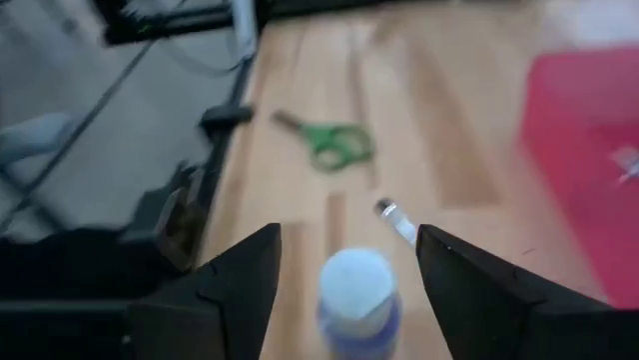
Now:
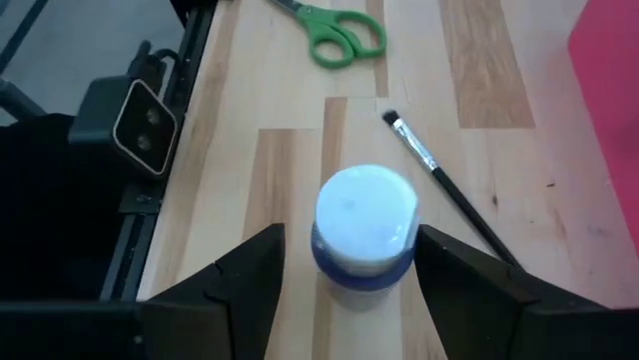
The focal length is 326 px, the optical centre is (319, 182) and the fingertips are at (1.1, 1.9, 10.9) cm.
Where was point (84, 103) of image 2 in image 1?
[138, 209]
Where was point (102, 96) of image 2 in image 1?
[149, 204]
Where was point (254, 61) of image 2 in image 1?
[266, 169]
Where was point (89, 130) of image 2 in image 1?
[138, 231]
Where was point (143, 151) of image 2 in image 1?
[176, 247]
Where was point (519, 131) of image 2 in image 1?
[490, 208]
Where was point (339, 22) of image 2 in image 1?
[334, 134]
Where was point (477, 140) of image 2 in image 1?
[457, 218]
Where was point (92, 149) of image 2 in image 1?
[138, 247]
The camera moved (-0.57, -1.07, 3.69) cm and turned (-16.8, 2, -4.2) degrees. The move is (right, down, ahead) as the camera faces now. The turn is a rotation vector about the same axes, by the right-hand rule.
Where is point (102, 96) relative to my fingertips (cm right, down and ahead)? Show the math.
In image 1: (149, 204)
Lens distortion: small
Without the rotation = (149, 204) rotated by (16.8, -2, 4.2) degrees = (131, 93)
Disparity in x = 131 - 102 = 29 px
Pixels from centre = 131 - 319 = -188 px
Depth = (focal length * move right - pixels from centre * move ahead) / disparity = (326 * (-0.57) - (-188) * 3.69) / 29 = (-185.82 - (-693.72)) / 29 = 507.9 / 29 = 17.5 cm
Right of the camera ~ -11.8 cm
Down from the camera ~ -4.6 cm
From the fingertips = (right, down, depth) - fingertips = (-11.8, -4.6, 17.5) - (1.1, 1.9, 10.9) = (-12.9, -6.5, 6.6) cm
If I closed now, would that point be between the fingertips? no
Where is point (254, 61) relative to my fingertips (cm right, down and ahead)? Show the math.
In image 1: (266, 169)
Lens distortion: small
Without the rotation = (266, 169) rotated by (16.8, -2, 4.2) degrees = (256, 64)
Disparity in y = 64 - 61 = 3 px, too small to triangulate
Estimated depth ~ 24.5 cm
Right of the camera = (x - centre x) * depth / focal length = (254 - 319) * 24.5 / 326 = -4.9 cm
Down from the camera = (y - centre y) * depth / focal length = (61 - 182) * 24.5 / 326 = -9.1 cm
From the fingertips = (right, down, depth) - fingertips = (-4.9, -9.1, 24.5) - (1.1, 1.9, 10.9) = (-6.0, -11.0, 13.6) cm
If I closed now, would that point be between the fingertips? no
